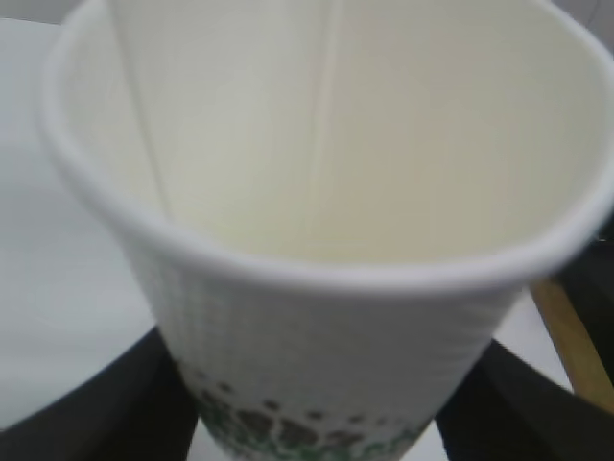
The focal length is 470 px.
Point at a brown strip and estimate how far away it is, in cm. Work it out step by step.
Pixel: (566, 336)
Opposite edges: (559, 355), (591, 340)
Size in pixels = sqrt((591 - 559)^2 + (355 - 340)^2) = 35 px
Actual size: about 2.0 cm
Depth = focal length * actual size / size in pixels = 470 * 2.0 / 35 = 26.9 cm
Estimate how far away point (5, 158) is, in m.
0.331
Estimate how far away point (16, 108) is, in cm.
38.3
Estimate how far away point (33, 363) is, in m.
0.218
